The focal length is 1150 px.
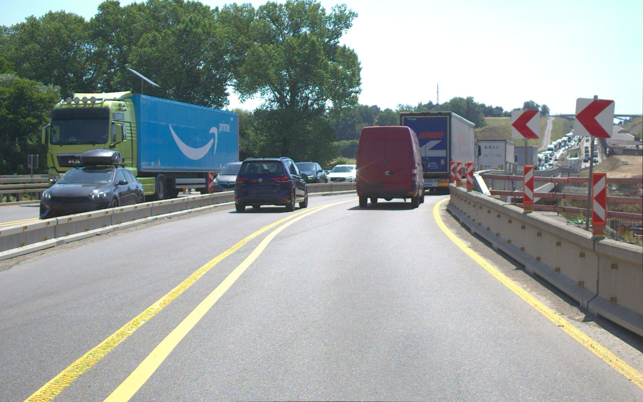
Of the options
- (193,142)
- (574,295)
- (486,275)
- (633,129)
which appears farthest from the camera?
(193,142)

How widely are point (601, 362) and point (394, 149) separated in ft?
87.3

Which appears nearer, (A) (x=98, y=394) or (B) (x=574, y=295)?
(A) (x=98, y=394)

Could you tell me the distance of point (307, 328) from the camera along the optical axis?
1111cm

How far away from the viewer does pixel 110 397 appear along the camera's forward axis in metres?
7.72

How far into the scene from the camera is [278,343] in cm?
1018

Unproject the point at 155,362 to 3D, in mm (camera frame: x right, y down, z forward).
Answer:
(-1313, 1313, 9171)

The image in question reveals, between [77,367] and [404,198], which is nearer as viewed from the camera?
[77,367]

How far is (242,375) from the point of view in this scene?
28.7ft

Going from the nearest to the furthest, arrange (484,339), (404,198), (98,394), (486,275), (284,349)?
(98,394), (284,349), (484,339), (486,275), (404,198)

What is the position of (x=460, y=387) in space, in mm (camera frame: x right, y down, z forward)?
(1040, 1397, 8463)

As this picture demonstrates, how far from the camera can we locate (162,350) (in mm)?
9754

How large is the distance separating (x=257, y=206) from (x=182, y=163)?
1259 cm

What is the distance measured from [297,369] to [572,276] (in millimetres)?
6163

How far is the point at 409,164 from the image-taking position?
35986 mm

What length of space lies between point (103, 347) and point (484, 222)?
52.3 ft

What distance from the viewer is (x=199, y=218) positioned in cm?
3119

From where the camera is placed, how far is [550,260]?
15848mm

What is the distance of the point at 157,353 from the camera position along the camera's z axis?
9.54 m

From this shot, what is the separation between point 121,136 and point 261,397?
34185mm

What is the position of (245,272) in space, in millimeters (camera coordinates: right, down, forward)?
(-1058, 1075, 16367)

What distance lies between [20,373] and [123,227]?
637 inches
